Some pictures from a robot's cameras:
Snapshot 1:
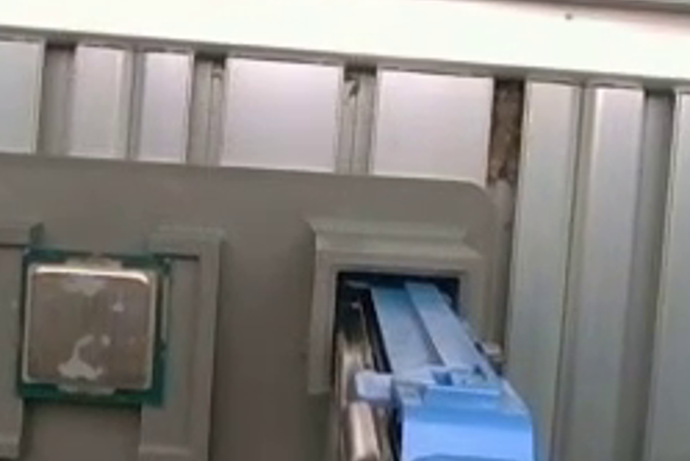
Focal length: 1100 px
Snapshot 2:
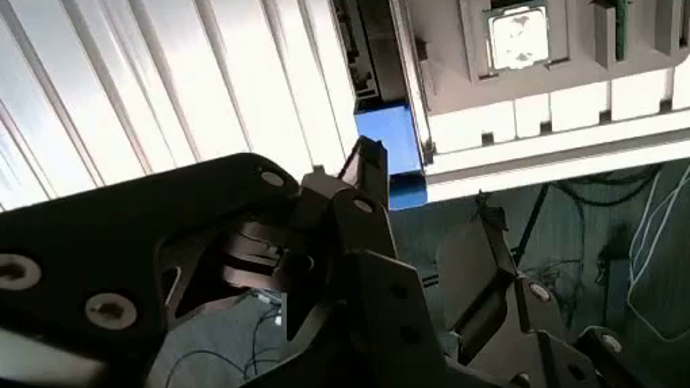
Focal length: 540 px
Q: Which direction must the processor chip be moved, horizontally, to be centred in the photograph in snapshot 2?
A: left
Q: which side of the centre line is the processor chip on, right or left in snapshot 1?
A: left
